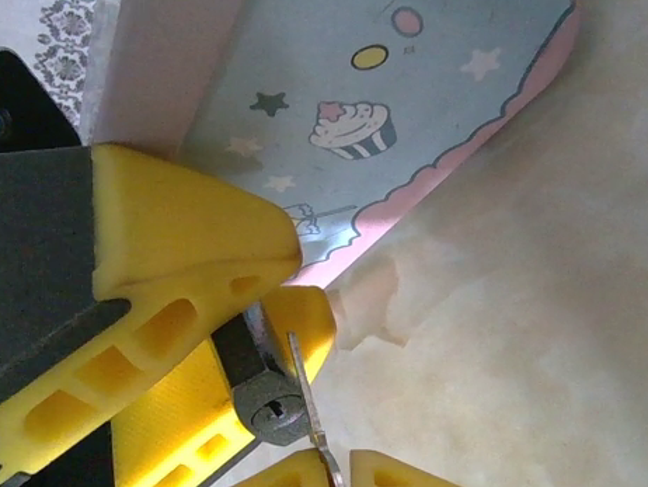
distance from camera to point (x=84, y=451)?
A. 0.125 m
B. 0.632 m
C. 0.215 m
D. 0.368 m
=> A. 0.125 m
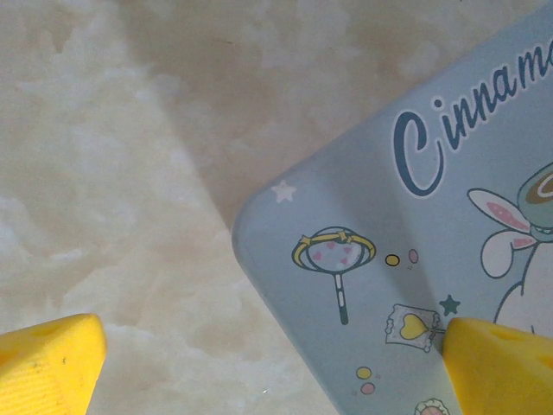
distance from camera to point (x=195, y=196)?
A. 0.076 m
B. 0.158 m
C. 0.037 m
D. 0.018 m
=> B. 0.158 m
